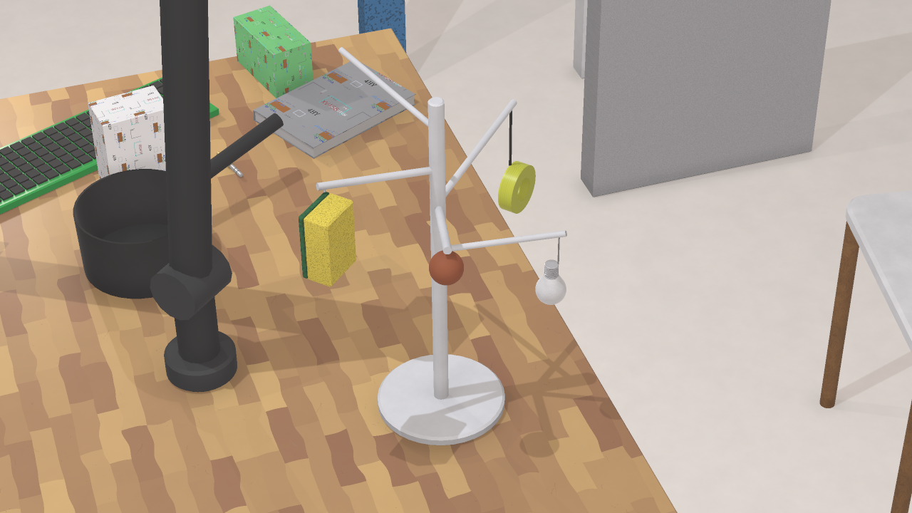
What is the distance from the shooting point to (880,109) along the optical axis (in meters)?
4.31

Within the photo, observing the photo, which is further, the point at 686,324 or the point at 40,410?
the point at 686,324

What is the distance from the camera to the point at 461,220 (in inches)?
106.48

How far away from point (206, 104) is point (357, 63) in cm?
17.9

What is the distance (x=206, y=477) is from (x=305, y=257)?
1.135 ft

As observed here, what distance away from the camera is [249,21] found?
297.6cm

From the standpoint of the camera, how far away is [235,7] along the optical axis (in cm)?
468.3

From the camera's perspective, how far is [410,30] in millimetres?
4591

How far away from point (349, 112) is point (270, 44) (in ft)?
0.55

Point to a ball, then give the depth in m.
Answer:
[446, 268], 2.138 m

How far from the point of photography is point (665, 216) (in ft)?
13.13

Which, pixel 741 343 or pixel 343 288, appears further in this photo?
pixel 741 343

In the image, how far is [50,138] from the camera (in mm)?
2848

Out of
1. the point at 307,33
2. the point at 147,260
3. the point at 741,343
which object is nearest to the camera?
the point at 147,260

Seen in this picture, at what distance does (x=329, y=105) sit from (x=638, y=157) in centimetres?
126.3

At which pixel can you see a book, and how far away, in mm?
(333,109), 2894 mm

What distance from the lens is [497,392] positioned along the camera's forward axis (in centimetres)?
240.1

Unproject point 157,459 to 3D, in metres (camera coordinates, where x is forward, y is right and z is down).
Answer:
(2.331, -0.364, 0.248)

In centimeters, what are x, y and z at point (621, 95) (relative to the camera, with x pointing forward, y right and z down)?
(391.4, 33.9, -33.0)
